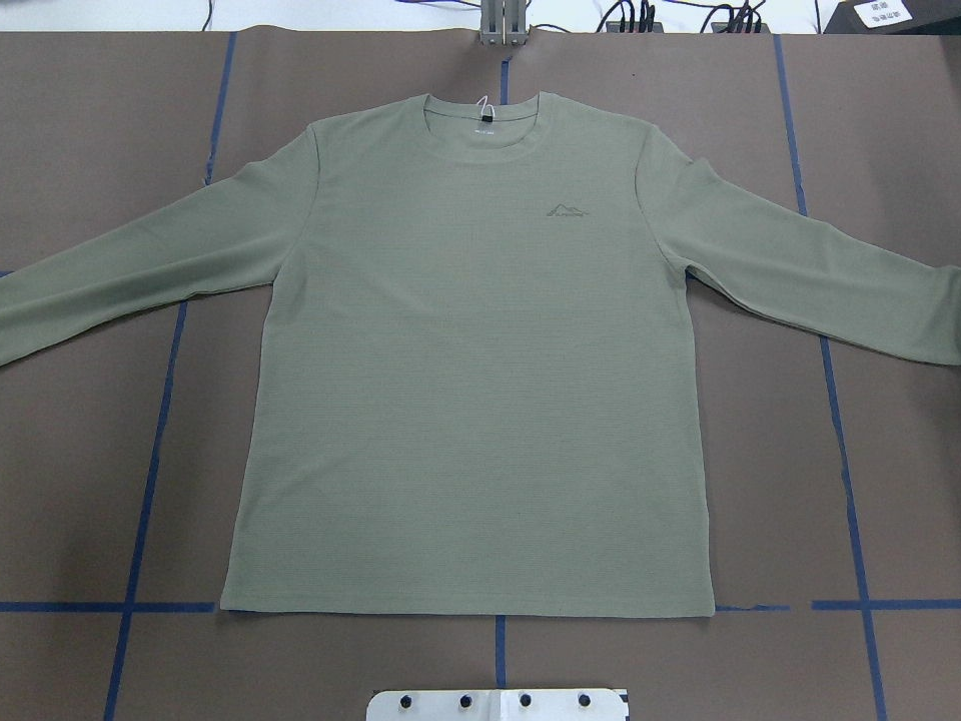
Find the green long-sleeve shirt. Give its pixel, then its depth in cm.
(473, 388), 84.5 cm
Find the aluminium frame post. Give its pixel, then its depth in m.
(503, 23), 0.991 m
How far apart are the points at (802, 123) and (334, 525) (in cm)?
81.9
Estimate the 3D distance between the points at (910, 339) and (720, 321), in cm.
23.1
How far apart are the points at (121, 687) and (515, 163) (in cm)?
75.9
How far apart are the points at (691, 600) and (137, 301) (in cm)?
75.0
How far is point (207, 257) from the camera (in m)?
0.89
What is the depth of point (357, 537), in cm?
77.8
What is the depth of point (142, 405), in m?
0.83
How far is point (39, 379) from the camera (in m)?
0.84
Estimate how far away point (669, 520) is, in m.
0.79
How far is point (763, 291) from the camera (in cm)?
89.3
